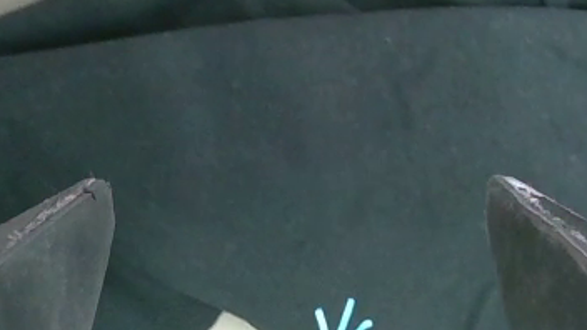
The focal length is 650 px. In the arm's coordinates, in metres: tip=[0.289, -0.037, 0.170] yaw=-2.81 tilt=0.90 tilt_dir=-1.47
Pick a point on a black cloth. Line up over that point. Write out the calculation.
Black cloth: at (301, 89)
Spot straight below the gripper: (228, 163)
Error right in the image: about 0.028 m
Error up in the image: about 0.027 m
Image right, in the arm's axes = (cos(yaw), sin(yaw)) = (cos(-2.81), sin(-2.81)) = (-0.946, -0.326)
Image up, in the arm's axes = (-sin(yaw), cos(yaw)) = (0.326, -0.946)
Move = error right * image right + error up * image up = 0.028 * (-0.946, -0.326) + 0.027 * (0.326, -0.946) = (-0.018, -0.035) m
Target = tip + move = (0.289, -0.037) + (-0.018, -0.035) = (0.271, -0.072) m
Length of the move = sqrt((-0.018)^2 + (-0.035)^2) = 0.039 m
Already lined up (within 0.02 m)? 0.039 >= 0.02, so no
